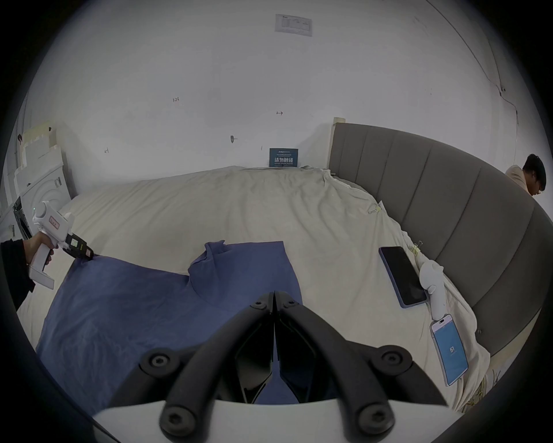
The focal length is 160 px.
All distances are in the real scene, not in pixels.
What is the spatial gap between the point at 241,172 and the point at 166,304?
2.412 ft

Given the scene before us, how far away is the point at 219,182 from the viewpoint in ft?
2.28

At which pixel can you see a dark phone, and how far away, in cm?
(402,277), 28.0 cm

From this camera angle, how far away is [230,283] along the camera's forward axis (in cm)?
27.0

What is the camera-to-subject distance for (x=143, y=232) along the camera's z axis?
37.6cm

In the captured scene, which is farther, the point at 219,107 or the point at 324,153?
the point at 324,153

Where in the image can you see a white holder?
(434, 287)

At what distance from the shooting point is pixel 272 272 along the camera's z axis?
0.30 meters

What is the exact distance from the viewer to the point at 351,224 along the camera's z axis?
0.44 m

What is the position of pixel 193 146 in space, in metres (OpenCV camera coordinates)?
(-0.501, -0.450, 0.836)

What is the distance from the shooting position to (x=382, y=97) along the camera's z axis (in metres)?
0.78

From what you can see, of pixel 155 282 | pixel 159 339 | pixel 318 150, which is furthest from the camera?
pixel 318 150

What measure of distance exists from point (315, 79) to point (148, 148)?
3.651 ft

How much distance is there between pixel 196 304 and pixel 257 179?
0.60 metres

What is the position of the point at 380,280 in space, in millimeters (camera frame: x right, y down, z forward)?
(218, 122, 287)

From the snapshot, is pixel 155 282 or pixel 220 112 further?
pixel 220 112

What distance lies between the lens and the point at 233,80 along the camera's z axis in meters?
0.67

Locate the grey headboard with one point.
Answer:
(448, 209)

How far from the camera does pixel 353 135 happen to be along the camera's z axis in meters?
0.64

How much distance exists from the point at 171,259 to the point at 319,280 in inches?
12.57
